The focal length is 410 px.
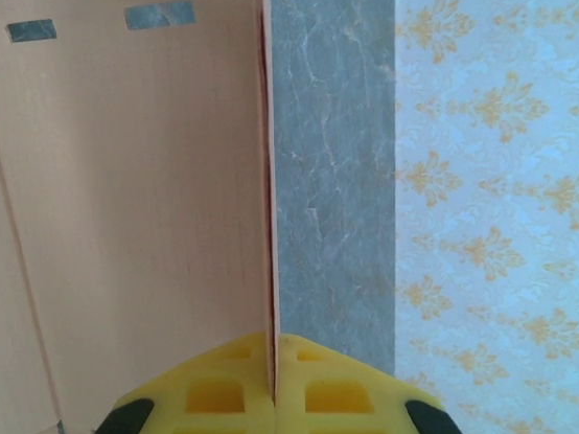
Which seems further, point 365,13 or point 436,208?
point 436,208

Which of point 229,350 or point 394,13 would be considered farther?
point 394,13

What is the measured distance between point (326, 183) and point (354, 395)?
253 millimetres

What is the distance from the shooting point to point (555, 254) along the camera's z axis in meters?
0.38

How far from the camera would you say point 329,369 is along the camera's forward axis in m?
0.07

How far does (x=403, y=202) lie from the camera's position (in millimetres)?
441

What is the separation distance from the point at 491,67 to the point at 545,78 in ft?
0.14

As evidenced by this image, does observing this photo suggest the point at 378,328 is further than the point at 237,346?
Yes

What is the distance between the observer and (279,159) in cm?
26.6

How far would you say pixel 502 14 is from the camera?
32.3cm

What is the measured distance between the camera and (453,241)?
0.43 meters

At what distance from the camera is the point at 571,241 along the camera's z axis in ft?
1.19

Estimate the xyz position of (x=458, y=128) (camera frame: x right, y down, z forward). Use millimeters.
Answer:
(156, -83, 379)

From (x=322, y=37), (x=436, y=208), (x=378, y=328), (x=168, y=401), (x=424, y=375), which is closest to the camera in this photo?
(x=168, y=401)

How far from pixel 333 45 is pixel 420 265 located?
0.887 ft

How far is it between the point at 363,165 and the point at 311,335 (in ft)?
0.50

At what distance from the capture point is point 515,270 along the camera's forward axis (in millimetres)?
402

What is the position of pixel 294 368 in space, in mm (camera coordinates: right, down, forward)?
(1, 27, 75)

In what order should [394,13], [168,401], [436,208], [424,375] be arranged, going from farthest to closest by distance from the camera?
[424,375] → [436,208] → [394,13] → [168,401]

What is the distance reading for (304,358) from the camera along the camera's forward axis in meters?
0.08

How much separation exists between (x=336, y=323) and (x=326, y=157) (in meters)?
0.16

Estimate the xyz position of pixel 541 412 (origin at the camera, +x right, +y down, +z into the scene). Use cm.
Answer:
(26.7, 20.7, 44.6)

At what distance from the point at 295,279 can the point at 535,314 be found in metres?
0.26
